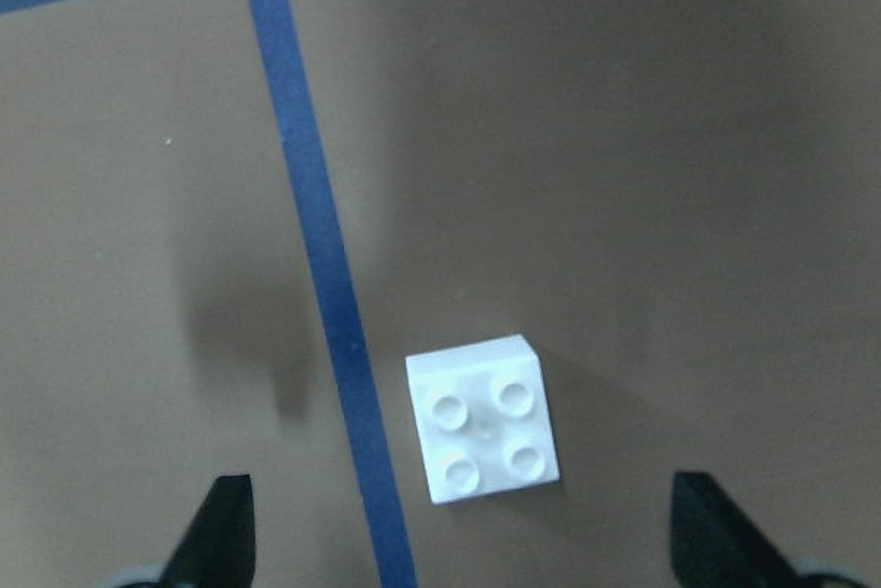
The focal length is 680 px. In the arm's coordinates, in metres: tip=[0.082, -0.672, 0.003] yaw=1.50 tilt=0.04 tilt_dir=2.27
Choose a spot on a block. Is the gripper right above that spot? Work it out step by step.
Block: pixel (478, 399)
Where the gripper would land: (463, 473)
Offset right in the picture ≈ 0.004 m
Offset up in the picture ≈ 0.017 m
Picture right, in the arm's axes = (cos(yaw), sin(yaw)) = (cos(1.50), sin(1.50)) = (0.071, 0.997)
Picture up, in the arm's axes = (-sin(yaw), cos(yaw)) = (-0.997, 0.071)
Move = offset right × picture right + offset up × picture up = 0.004 × (0.071, 0.997) + 0.017 × (-0.997, 0.071) = (-0.017, 0.005) m
New position = tip + move = (0.082, -0.672) + (-0.017, 0.005) = (0.065, -0.667) m
Length of the move = √((-0.017)² + 0.005²) = 0.018 m
Lined up (within 0.02 m)? 0.018 < 0.02, so yes
